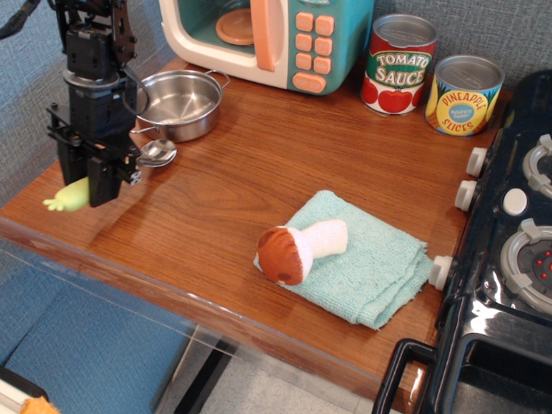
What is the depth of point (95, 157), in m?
0.420
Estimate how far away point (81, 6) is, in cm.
34.3
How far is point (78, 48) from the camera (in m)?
0.381
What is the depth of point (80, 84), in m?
0.386
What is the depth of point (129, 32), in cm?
39.8
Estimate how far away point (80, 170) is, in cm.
45.8
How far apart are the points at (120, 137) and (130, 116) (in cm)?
2.5
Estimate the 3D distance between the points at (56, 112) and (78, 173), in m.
0.055
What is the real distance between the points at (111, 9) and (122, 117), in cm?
9.4
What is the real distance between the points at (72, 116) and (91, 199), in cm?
7.1
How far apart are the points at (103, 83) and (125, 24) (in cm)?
4.6
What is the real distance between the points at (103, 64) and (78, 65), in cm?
2.0
